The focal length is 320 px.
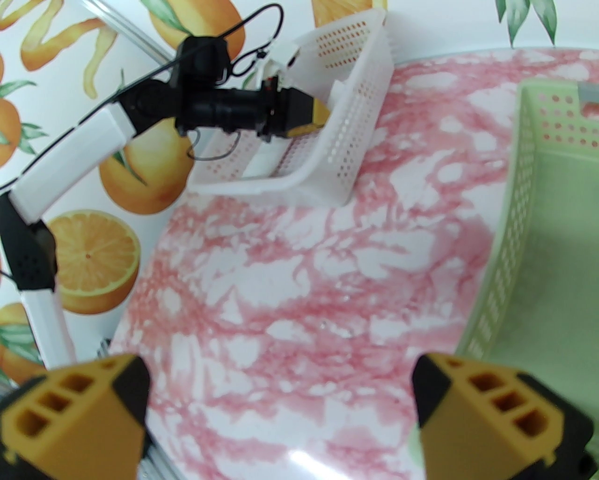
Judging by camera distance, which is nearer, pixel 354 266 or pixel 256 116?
pixel 354 266

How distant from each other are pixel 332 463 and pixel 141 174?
75.3 cm

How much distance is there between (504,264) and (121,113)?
15.44 inches

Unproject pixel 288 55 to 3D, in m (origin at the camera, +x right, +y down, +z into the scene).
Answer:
(0.010, -0.235, 0.383)

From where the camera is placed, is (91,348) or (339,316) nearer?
(339,316)

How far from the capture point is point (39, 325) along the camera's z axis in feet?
0.975

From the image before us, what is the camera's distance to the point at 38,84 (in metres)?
0.508

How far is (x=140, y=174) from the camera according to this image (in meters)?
0.740

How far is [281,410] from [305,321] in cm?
10.2

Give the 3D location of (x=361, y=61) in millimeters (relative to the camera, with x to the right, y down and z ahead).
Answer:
(91, -188, 310)

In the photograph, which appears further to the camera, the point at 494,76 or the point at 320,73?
the point at 320,73

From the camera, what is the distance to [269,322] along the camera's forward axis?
35.6cm

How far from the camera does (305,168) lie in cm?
27.9

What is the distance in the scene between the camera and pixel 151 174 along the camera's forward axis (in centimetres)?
75.9

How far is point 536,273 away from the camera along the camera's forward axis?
18.1 cm

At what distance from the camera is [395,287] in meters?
0.274

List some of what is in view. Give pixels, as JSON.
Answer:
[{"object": "white basket", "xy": [365, 93]}]

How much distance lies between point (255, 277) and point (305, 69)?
1.333 feet
